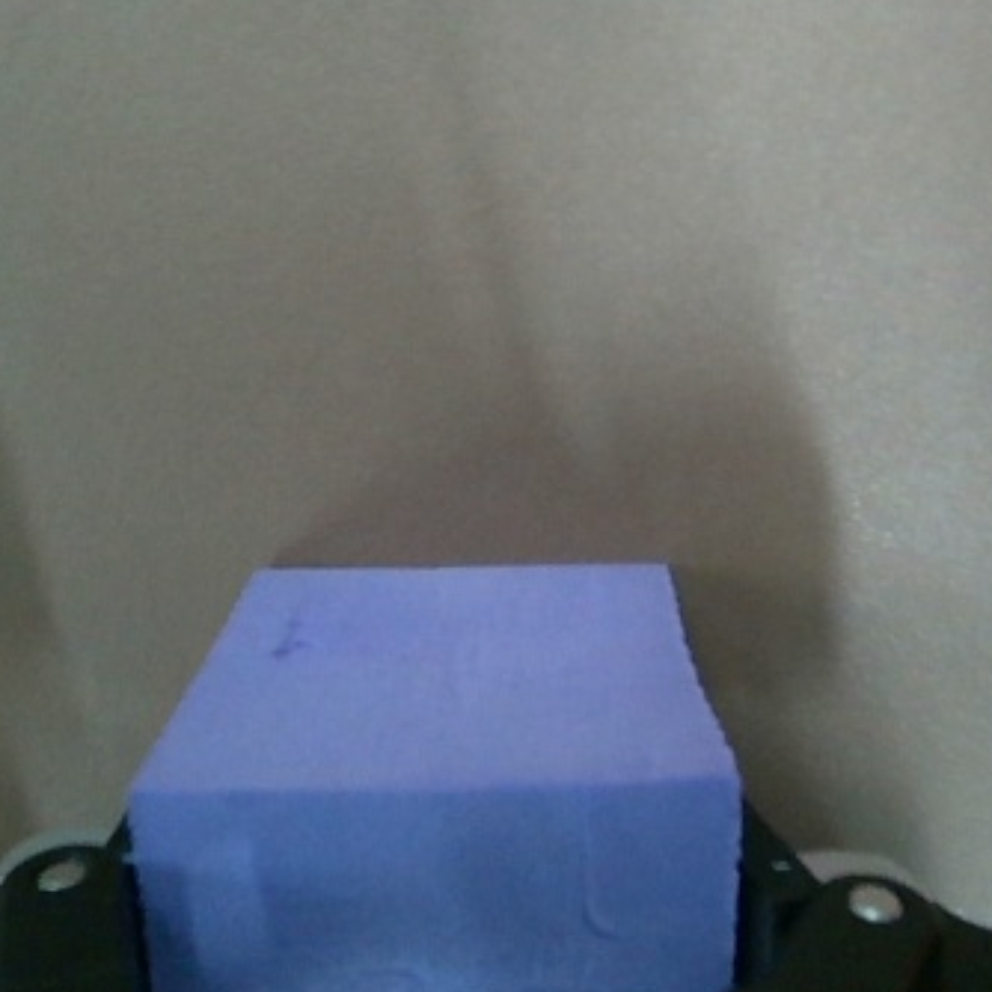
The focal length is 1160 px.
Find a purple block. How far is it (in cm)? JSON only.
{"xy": [438, 794], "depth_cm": 10.9}
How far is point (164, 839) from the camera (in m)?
0.109
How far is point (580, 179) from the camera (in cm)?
15.6
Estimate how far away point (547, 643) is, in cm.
14.0
